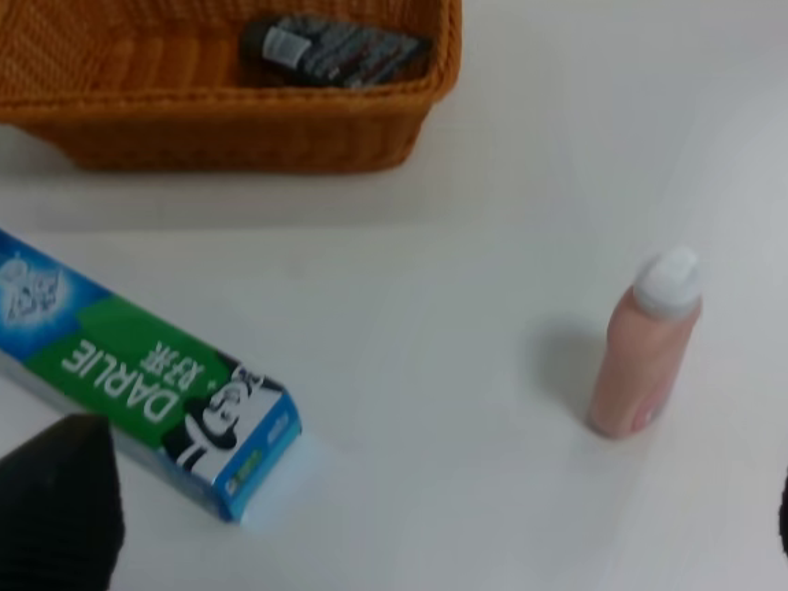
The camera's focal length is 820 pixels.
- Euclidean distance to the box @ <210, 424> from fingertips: 302 millimetres
